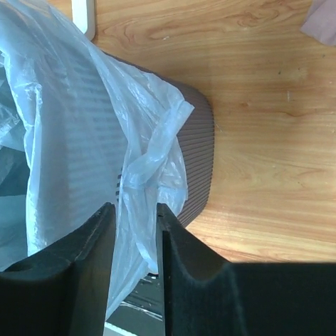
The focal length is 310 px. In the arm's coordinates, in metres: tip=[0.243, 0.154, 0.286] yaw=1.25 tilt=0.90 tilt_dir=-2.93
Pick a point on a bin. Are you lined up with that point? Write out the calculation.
Bin: pixel (198, 163)
Going straight down, the gripper lands at: (181, 192)
Offset right in the picture ≈ -0.057 m (measured in the arm's xy plane; from this camera angle, the point appears right of the landing spot)
Offset up in the picture ≈ 0.000 m
Picture right, in the arm's axes = (cos(yaw), sin(yaw)) = (cos(1.25), sin(1.25)) = (0.315, 0.949)
Picture up, in the arm's axes = (-sin(yaw), cos(yaw)) = (-0.949, 0.315)
Move = offset right × picture right + offset up × picture up = -0.057 × (0.315, 0.949) + 0.000 × (-0.949, 0.315) = (-0.018, -0.054) m
Goal = tip + move = (0.243, 0.154) + (-0.018, -0.054) = (0.225, 0.100) m
Distance to move = √((-0.018)² + (-0.054)²) = 0.057 m
Lined up (within 0.02 m)? 0.057 ≥ 0.02, so no
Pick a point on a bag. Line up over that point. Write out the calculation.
Bag: pixel (150, 163)
Going straight down, the gripper lands at: (181, 192)
Offset right in the picture ≈ -0.013 m
Offset up in the picture ≈ 0.018 m
Picture right, in the arm's axes = (cos(yaw), sin(yaw)) = (cos(1.25), sin(1.25)) = (0.315, 0.949)
Picture up, in the arm's axes = (-sin(yaw), cos(yaw)) = (-0.949, 0.315)
Move = offset right × picture right + offset up × picture up = -0.013 × (0.315, 0.949) + 0.018 × (-0.949, 0.315) = (-0.021, -0.007) m
Goal = tip + move = (0.243, 0.154) + (-0.021, -0.007) = (0.222, 0.147) m
Distance to move = √((-0.021)² + (-0.007)²) = 0.022 m
Lined up before the move (within 0.02 m)? 0.022 ≥ 0.02, so no
